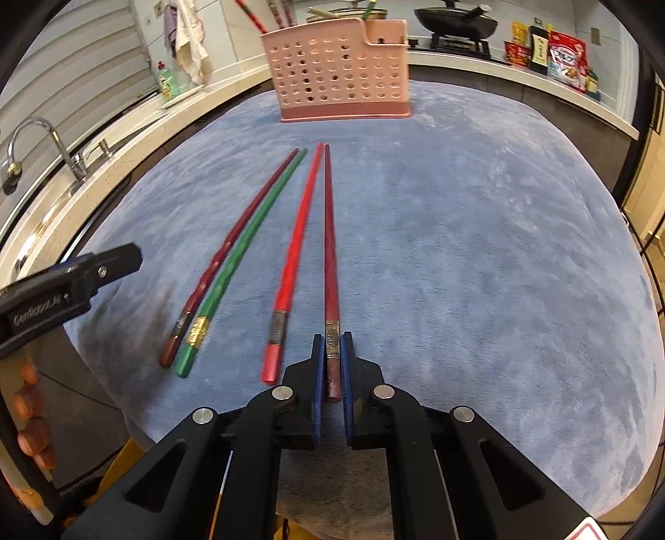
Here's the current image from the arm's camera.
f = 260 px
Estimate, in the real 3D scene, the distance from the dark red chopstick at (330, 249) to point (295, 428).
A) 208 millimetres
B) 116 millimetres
B
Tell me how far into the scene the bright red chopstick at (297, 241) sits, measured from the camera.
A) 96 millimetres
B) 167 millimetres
B
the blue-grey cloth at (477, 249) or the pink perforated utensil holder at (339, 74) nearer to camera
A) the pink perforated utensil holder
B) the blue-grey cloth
B
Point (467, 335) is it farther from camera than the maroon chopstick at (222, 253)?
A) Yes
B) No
B
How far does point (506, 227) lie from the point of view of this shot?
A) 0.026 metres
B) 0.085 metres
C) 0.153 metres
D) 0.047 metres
C
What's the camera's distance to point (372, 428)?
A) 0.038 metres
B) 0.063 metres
B
